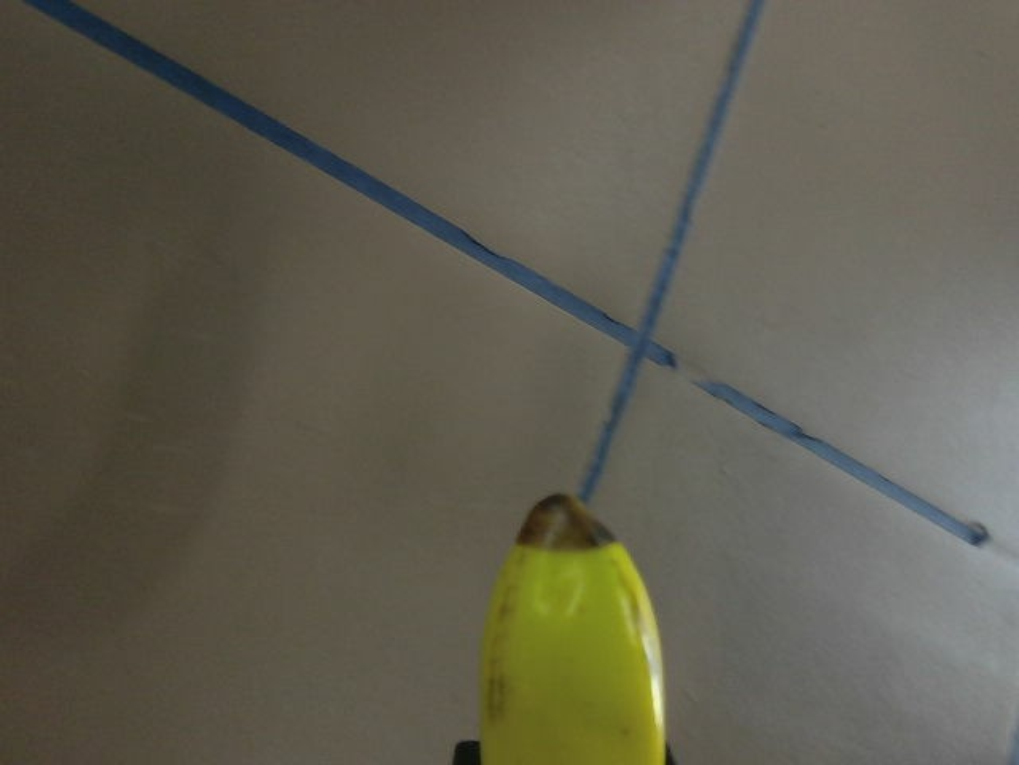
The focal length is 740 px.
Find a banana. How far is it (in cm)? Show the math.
Position in the image: (570, 652)
Edges: (486, 629), (656, 629)
Apparent span = 656 − 486 = 170 px
Actual span ≈ 3.2 cm
Distance = focal length × actual span / apparent span = 740 × 3.2 / 170 = 13.9 cm
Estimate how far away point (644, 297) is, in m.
0.409
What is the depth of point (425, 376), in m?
0.358
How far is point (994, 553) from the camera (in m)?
0.523
